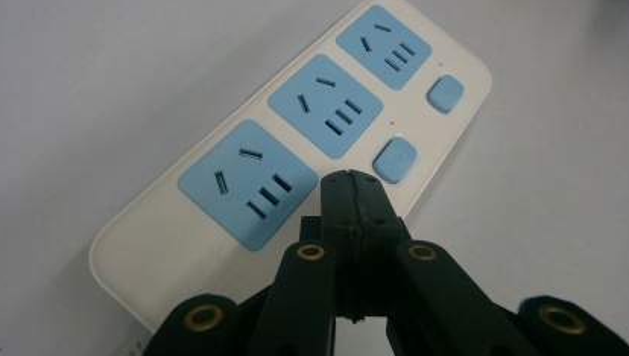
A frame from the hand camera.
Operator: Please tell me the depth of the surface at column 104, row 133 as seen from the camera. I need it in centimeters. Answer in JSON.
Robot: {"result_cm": 13.5}
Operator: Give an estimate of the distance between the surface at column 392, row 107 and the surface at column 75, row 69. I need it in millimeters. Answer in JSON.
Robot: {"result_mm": 135}
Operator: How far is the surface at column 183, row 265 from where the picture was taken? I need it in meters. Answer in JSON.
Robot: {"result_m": 0.098}
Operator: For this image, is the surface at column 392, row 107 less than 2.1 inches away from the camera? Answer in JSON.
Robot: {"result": false}
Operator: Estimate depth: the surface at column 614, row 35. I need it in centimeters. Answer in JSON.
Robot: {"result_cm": 22.9}
